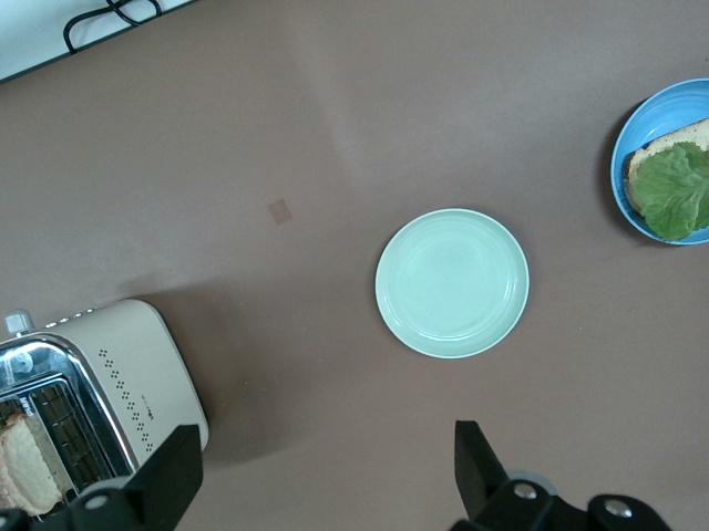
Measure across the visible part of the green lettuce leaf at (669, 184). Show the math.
Real span ~ 11.0 cm
Edge pixels: (669, 148), (669, 239)
Span in pixels = 239 - 148 = 91 px
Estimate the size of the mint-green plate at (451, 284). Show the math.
Real span ~ 20.0 cm
Edge pixels: (376, 283), (528, 283)
Span in pixels = 528 - 376 = 152 px
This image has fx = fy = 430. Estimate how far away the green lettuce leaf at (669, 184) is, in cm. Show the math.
Distance from the camera = focal length * real span / span in pixels = 430 * 11.0 / 91 = 52.0 cm
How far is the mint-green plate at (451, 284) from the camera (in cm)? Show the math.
Distance from the camera = focal length * real span / span in pixels = 430 * 20.0 / 152 = 56.6 cm
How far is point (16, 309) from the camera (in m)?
0.618
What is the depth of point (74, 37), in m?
0.551
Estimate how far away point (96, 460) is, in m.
0.448
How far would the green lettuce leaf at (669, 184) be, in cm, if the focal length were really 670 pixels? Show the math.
Distance from the camera = focal length * real span / span in pixels = 670 * 11.0 / 91 = 81.0 cm
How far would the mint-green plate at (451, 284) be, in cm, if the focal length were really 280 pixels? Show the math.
Distance from the camera = focal length * real span / span in pixels = 280 * 20.0 / 152 = 36.8 cm
